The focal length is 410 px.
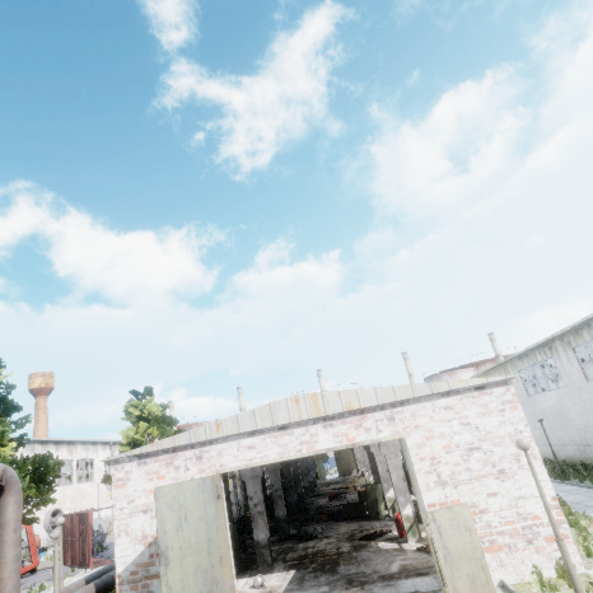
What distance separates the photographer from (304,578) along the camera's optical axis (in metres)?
13.8

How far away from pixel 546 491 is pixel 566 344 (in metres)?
18.1

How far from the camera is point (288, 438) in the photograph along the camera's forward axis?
40.6 ft

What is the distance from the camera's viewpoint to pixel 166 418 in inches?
1015

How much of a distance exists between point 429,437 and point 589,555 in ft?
17.0

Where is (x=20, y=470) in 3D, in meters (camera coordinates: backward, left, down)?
(-12.68, 9.13, 5.77)

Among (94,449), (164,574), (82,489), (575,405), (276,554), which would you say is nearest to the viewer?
(164,574)

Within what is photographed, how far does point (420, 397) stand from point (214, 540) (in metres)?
7.20

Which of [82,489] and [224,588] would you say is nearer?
[224,588]

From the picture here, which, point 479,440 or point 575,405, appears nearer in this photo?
point 479,440

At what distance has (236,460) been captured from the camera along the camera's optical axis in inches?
484

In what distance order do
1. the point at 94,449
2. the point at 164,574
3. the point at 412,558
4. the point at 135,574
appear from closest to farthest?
the point at 164,574
the point at 135,574
the point at 412,558
the point at 94,449

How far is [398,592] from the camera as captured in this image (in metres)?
11.1

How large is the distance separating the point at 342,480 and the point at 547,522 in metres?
42.2

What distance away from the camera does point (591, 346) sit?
137ft

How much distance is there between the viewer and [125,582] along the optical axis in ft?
37.3

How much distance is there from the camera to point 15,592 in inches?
389

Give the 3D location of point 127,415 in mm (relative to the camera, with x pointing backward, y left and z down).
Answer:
(-25669, 11089, 7855)

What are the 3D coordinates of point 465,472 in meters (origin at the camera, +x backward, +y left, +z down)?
(-11.66, -4.68, 5.00)

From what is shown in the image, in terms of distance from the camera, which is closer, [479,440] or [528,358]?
[479,440]

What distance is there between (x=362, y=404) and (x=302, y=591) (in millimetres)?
6277

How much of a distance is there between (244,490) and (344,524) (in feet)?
27.3

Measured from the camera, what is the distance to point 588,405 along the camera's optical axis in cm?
2551
